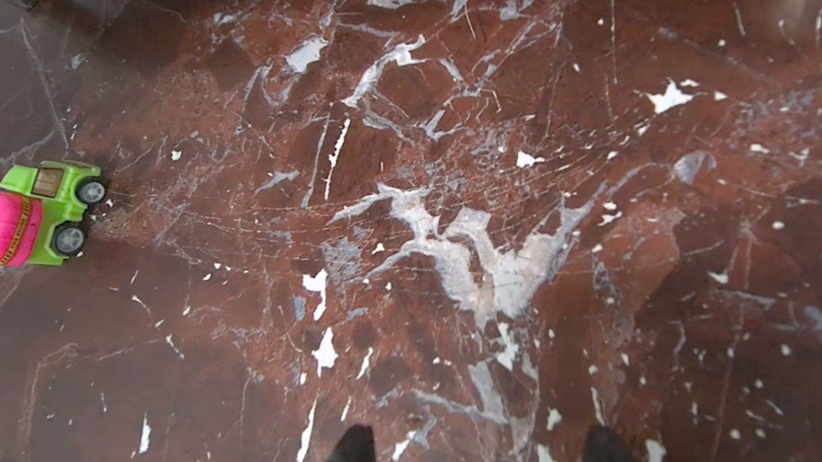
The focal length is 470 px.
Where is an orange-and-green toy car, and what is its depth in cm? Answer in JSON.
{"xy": [26, 219], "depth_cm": 20.9}
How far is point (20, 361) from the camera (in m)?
0.22
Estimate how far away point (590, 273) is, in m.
0.14
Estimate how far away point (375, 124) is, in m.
0.19
